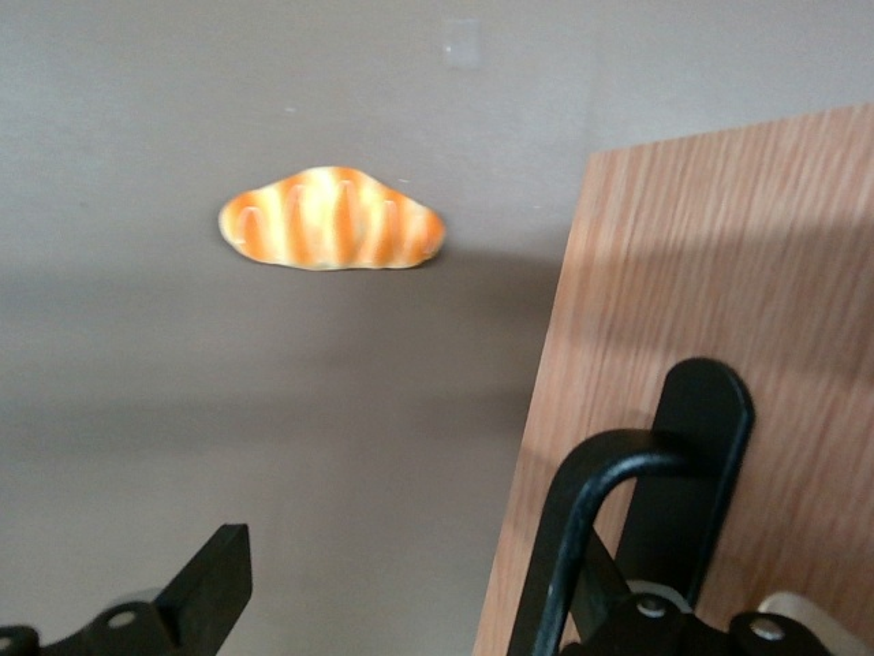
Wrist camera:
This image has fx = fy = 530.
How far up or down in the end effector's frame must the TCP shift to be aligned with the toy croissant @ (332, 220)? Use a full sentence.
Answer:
The up/down move of the end effector in its own frame that lines it up with the toy croissant @ (332, 220) is 9.4 centimeters up.
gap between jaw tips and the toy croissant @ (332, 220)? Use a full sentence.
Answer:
The toy croissant @ (332, 220) lies roughly 19.7 centimeters from the fingertips.
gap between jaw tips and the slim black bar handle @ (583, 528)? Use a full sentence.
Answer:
The slim black bar handle @ (583, 528) lies roughly 6.0 centimeters from the fingertips.
